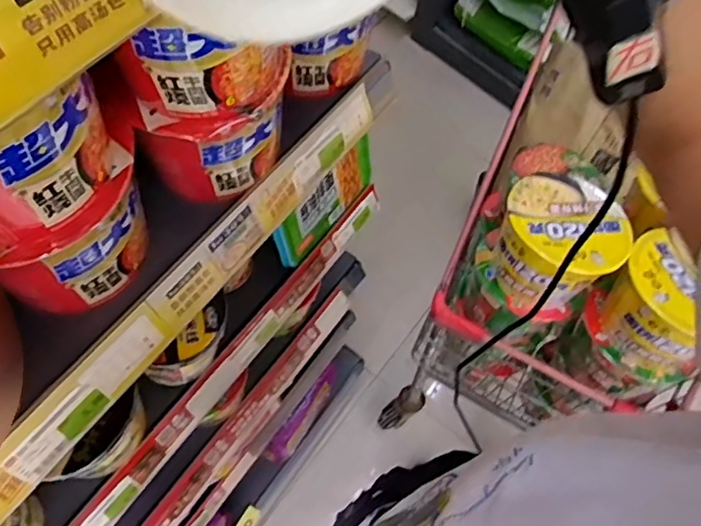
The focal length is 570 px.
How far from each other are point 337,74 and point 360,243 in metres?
1.283

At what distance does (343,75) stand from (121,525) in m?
0.627

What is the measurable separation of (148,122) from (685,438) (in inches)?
14.74

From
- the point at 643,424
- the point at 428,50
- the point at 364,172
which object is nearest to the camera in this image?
the point at 643,424

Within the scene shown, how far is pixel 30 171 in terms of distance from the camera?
0.304 metres

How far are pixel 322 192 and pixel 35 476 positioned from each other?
0.416 meters

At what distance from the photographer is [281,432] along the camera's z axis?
1128mm

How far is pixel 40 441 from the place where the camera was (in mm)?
419

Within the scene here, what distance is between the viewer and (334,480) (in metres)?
1.386

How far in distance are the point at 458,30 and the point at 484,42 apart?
10.3 cm

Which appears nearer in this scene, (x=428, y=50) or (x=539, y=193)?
(x=539, y=193)

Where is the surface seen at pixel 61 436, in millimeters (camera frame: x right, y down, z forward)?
(-216, 129, 428)

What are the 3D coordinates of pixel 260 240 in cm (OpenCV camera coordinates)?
(-8.4, -2.0, 53.0)

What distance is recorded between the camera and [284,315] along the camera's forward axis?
73.0cm

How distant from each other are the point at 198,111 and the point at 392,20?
1715 millimetres

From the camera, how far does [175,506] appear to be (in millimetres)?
805

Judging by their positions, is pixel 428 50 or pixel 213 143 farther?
pixel 428 50

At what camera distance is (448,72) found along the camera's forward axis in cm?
195.8

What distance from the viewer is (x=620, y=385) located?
2.365ft

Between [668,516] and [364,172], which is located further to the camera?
[364,172]

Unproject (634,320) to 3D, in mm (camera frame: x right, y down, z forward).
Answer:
(320, 64, 645)

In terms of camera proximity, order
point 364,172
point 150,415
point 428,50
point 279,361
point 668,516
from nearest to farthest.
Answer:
point 668,516, point 150,415, point 364,172, point 279,361, point 428,50

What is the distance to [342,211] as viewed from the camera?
75.6 centimetres
